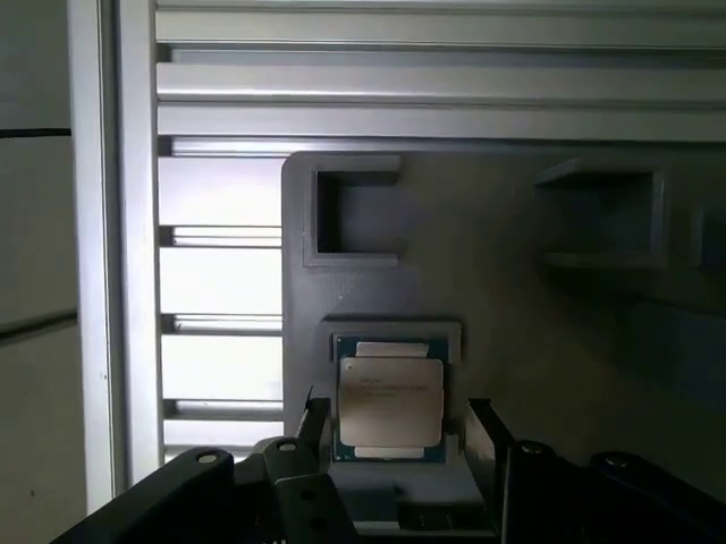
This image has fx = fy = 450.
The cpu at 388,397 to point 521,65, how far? 0.152 meters
